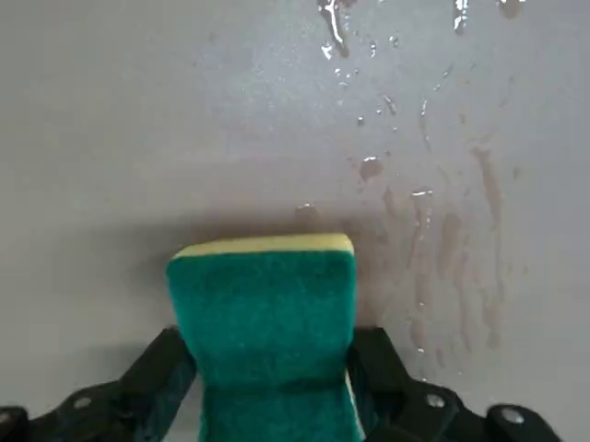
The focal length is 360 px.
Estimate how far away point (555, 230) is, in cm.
15.0
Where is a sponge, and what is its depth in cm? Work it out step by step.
Position in the image: (265, 304)
Opposite edges: (187, 342), (351, 337)
Span in the image = sqrt((351 - 187)^2 + (342 - 337)^2) = 164 px
Actual span: about 5.8 cm
Distance from the camera = focal length * actual span / span in the image = 360 * 5.8 / 164 = 12.7 cm
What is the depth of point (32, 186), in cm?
15.1
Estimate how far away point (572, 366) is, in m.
0.16
